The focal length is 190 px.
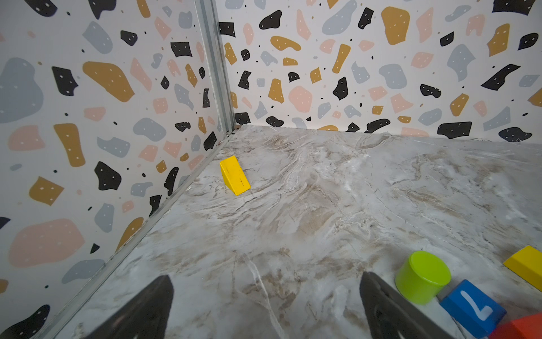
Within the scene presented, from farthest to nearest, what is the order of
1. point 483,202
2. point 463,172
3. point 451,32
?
1. point 451,32
2. point 463,172
3. point 483,202

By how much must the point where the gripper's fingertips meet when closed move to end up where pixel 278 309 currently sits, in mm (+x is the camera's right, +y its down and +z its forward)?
(10, 66, 89)

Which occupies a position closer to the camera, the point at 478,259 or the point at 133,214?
the point at 478,259

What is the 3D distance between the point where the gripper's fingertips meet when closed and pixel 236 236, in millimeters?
160

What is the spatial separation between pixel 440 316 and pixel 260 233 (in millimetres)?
187

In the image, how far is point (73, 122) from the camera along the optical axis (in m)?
0.235

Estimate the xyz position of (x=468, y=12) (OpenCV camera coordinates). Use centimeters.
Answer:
(33.0, -25.6, 31.6)

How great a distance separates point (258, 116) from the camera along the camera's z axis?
52.3cm

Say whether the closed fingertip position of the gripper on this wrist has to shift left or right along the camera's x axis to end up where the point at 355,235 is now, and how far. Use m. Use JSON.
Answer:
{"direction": "right", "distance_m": 0.109}

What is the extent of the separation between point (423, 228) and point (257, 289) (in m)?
0.213

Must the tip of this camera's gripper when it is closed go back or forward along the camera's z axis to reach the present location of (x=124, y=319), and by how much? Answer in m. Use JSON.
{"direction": "back", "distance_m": 0.027}

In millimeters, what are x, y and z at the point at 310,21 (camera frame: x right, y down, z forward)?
(84, -291, 378)

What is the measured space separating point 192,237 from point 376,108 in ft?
1.464

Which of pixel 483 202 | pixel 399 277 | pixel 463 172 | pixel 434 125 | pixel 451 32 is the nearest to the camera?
pixel 399 277

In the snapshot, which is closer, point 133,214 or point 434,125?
point 133,214

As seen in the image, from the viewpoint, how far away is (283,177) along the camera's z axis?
1.088 feet

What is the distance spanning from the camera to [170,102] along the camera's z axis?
365mm

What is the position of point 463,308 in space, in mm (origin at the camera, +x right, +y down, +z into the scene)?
(163, 101, 159)

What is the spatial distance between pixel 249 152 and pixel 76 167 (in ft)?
0.861

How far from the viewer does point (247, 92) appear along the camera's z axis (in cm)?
49.4

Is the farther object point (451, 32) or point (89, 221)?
point (451, 32)

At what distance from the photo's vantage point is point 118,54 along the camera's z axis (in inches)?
10.69

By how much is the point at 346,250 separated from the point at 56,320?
1.153 ft

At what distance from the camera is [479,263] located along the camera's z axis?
0.201 m

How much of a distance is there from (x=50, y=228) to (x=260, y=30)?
46.3 cm

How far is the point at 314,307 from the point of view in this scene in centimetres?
18.2

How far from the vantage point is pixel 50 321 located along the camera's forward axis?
230 mm
